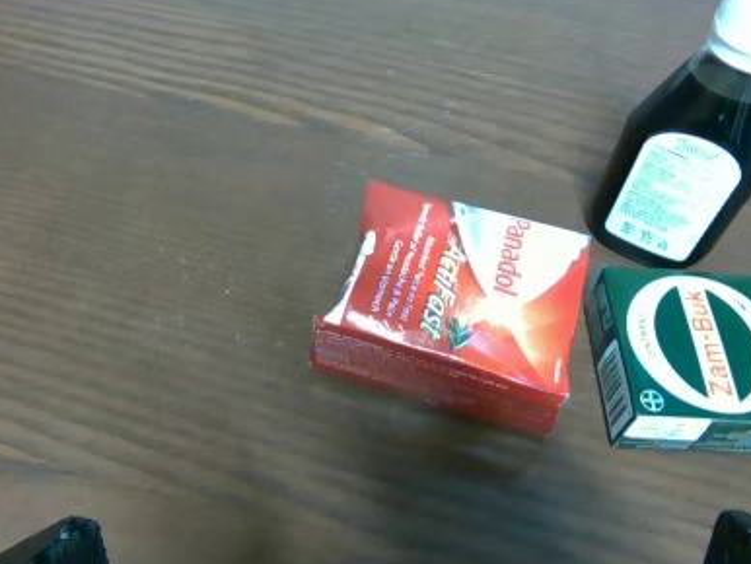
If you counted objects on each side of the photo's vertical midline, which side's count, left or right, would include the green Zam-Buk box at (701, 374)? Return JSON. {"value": "right"}
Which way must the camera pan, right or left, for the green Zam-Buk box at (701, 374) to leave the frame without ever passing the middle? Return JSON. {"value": "left"}
